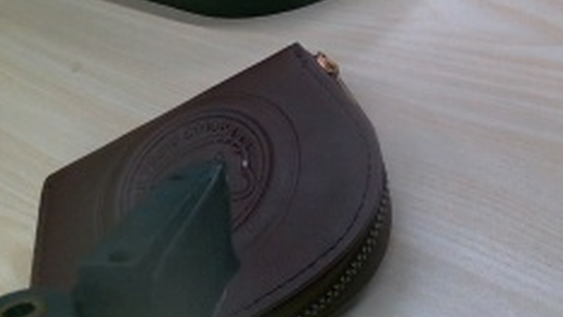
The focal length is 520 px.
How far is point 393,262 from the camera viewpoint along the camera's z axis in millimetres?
157

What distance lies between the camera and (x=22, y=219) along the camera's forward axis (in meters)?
0.215

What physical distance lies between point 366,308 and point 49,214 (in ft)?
0.335

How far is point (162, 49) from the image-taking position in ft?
0.836

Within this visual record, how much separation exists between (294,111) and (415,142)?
0.048m

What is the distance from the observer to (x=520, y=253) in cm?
14.5

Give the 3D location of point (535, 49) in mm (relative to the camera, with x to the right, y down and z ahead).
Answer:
(97, -42, 188)

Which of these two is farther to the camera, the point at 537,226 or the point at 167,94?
the point at 167,94

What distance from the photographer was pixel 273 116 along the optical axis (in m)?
0.162

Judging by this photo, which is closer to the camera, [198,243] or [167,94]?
[198,243]

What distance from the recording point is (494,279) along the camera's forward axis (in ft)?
0.472

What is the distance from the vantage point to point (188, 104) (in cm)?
17.9

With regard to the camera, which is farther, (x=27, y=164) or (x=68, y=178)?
(x=27, y=164)

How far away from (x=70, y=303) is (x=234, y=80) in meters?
0.118

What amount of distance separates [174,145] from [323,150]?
0.161ft

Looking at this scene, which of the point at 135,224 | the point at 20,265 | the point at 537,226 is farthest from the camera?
the point at 20,265

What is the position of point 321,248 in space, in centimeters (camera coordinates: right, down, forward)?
(1.0, 2.3, 13.3)

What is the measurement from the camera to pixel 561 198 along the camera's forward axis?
0.151 meters

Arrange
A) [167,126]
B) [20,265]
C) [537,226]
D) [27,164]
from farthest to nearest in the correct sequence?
[27,164], [20,265], [167,126], [537,226]

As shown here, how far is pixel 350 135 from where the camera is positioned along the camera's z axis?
0.149 m

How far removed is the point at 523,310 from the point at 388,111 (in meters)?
0.086

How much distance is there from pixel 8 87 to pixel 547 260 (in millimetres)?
251

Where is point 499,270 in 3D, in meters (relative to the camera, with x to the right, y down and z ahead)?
(0.064, 0.033, 0.145)
